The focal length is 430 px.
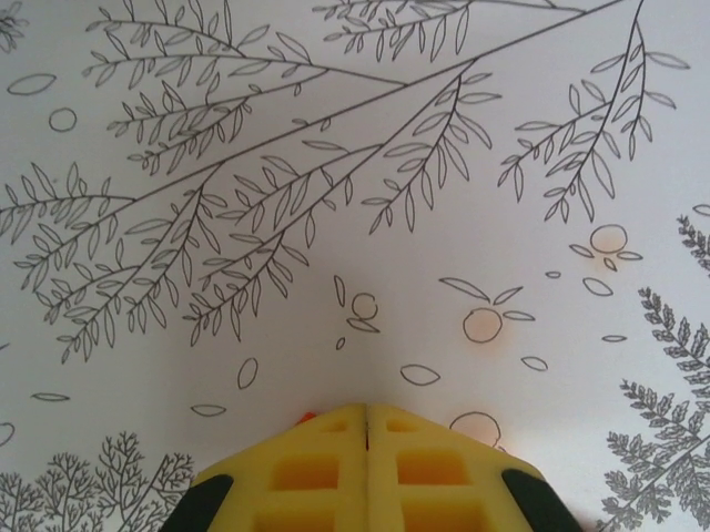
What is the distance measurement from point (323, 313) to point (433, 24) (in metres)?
0.07

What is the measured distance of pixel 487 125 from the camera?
96mm

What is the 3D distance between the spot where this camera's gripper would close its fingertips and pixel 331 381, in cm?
1.2

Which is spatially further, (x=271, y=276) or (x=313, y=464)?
(x=271, y=276)

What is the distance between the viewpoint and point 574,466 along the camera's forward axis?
0.10 m

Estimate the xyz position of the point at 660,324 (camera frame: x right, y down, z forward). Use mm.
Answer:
(67, 13, 95)

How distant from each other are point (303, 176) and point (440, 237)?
0.111 feet

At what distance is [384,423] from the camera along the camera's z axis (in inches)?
3.16

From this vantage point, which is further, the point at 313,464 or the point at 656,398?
the point at 656,398

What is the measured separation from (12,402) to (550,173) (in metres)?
0.13

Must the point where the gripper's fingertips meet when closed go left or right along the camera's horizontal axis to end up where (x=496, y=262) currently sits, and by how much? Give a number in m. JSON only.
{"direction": "right", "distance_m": 0.029}

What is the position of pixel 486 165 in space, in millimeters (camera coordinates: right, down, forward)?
(29, -23, 96)

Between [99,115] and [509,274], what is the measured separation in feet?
0.33

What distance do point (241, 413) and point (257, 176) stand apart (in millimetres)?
54

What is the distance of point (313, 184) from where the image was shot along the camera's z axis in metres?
0.10

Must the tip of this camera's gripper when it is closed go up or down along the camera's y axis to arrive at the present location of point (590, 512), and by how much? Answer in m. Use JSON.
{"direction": "down", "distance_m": 0.020}

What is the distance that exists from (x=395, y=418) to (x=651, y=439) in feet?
0.20

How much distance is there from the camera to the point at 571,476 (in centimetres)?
9.5

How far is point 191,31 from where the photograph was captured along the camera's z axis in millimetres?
99

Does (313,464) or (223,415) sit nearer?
(313,464)

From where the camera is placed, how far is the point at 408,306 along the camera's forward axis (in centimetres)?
9.7

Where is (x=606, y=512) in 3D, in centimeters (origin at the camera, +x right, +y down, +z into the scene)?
(5.5, 5.5, 9.5)

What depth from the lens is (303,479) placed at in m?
0.07

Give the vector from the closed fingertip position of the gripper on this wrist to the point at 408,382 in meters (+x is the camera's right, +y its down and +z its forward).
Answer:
(0.009, -0.008, 0.003)

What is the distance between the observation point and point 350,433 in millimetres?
76
